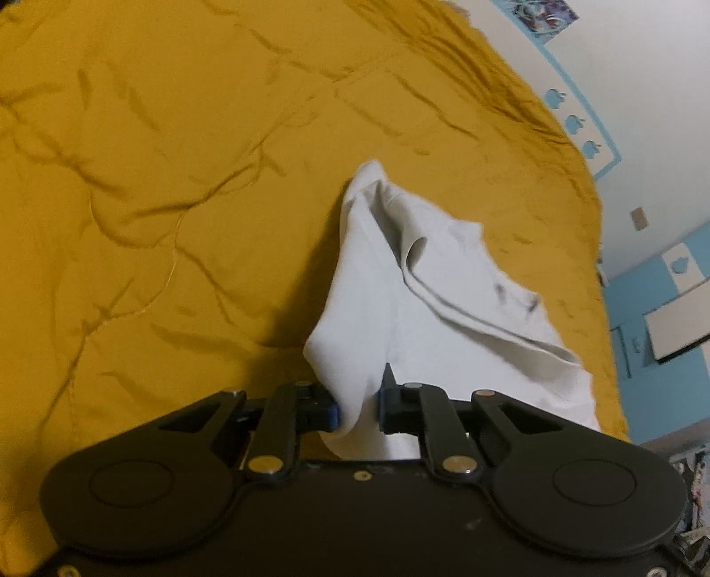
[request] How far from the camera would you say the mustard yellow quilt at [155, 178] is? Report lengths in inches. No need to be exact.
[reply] 7
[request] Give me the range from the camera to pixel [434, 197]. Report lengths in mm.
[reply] 415
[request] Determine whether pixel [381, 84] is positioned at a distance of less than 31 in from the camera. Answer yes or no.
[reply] yes
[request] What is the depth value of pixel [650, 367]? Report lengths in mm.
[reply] 1367
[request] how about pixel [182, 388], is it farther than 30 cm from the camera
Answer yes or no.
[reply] no
